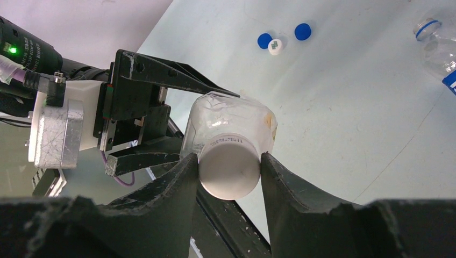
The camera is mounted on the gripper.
If the blue cap near (303, 31) slid sideways at a constant speed, which way, right or left, would get it out of the photo later?
left
If the robot finishes with the blue cap near (303, 31) and moves on to the bottle near (232, 124), is its sideways motion in the image to the left or right?
left
If the bottle near (232, 124) and the blue cap near (303, 31) were lined up directly in front of the lens without changing how far each is from it, which would stay fully visible, the blue cap near (303, 31) or the bottle near (232, 124)?
the bottle
